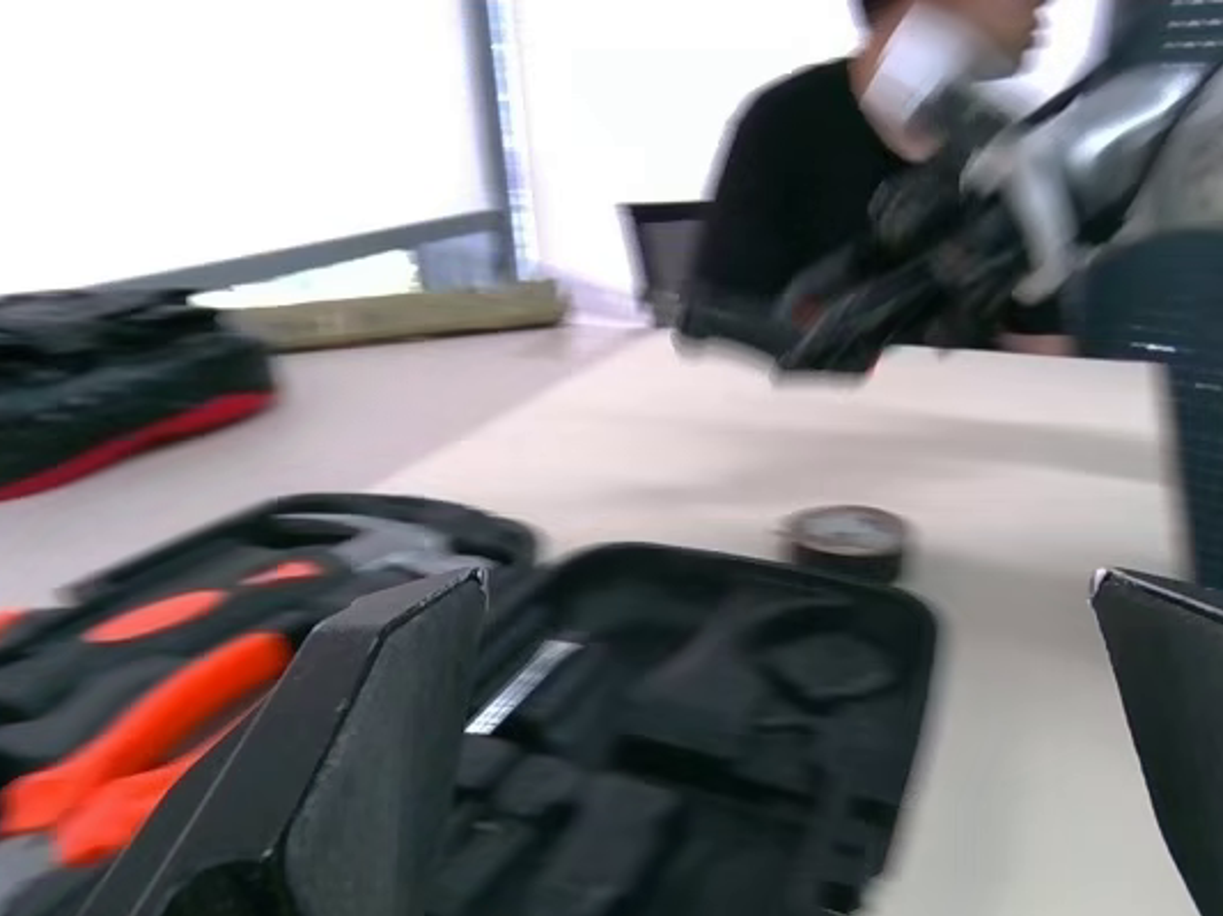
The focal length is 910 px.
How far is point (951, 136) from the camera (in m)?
0.34
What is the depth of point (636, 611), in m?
0.31
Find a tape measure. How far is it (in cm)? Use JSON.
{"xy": [859, 540], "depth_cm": 35.9}
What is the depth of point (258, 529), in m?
0.35
